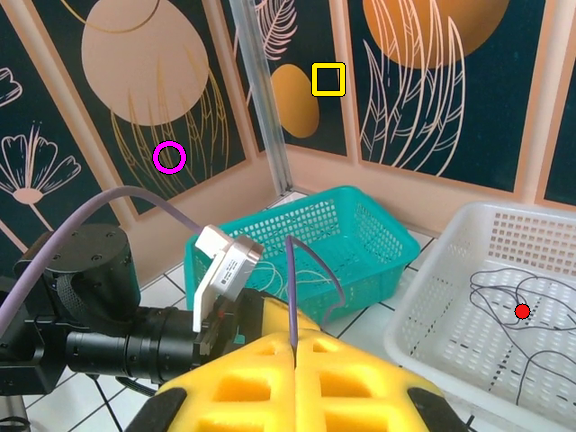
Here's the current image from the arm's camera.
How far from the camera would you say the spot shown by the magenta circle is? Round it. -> The spot shown by the magenta circle is at a depth of 31 inches.
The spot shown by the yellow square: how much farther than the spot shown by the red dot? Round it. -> The spot shown by the yellow square sits deeper in the scene than the spot shown by the red dot, by 9 inches.
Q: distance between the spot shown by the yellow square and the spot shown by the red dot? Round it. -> The vector from the spot shown by the yellow square to the spot shown by the red dot has a length of 22 inches.
